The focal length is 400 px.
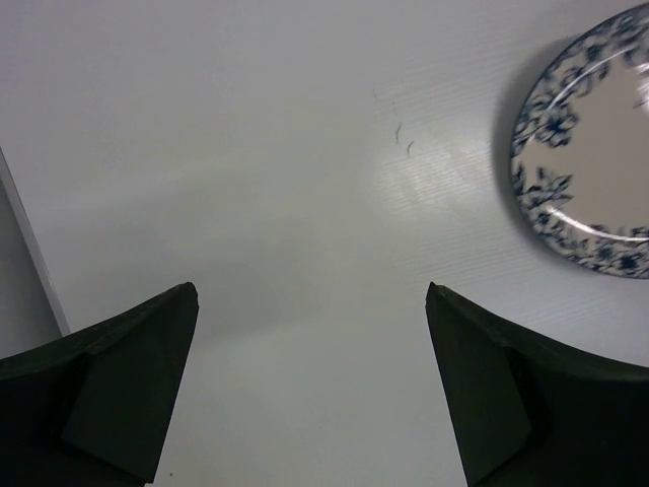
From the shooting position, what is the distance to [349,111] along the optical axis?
35.0cm

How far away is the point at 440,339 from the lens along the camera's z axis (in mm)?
133

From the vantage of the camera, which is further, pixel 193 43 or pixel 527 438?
pixel 193 43

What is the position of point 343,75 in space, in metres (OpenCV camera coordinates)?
(0.013, -0.147, 0.346)

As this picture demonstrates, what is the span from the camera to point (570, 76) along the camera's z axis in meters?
0.337

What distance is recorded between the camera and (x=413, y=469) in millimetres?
395

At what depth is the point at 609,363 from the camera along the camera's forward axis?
73mm

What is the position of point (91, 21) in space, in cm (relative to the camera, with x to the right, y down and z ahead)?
(-20.4, -19.1, 33.8)

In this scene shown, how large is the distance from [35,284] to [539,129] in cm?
48.2

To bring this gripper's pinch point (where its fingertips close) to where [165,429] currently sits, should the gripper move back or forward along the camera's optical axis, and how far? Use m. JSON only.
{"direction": "back", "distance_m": 0.026}

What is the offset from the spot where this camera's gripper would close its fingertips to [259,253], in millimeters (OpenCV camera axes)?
(-57, -10, 216)

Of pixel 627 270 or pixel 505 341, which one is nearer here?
pixel 505 341

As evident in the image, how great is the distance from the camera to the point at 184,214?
361 millimetres

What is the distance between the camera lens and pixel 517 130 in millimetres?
341

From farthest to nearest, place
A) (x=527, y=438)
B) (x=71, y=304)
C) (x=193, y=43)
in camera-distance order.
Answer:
(x=71, y=304) → (x=193, y=43) → (x=527, y=438)

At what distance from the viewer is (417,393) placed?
38.5cm

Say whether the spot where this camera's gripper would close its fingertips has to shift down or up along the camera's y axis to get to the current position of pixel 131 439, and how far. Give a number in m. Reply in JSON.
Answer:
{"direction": "down", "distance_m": 0.031}

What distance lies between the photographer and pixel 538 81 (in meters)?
0.333

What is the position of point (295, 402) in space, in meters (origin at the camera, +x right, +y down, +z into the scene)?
(-0.032, 0.154, 0.386)

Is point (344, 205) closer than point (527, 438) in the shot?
No

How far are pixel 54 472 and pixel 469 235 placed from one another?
346 millimetres

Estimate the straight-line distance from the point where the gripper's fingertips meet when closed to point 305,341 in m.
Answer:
0.240

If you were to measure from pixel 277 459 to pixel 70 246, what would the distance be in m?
0.285

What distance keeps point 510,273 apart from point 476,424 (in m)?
0.299

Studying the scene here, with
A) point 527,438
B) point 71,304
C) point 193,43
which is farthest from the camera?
point 71,304

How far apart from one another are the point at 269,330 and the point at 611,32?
392mm

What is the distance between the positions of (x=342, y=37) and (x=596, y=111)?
0.763 feet
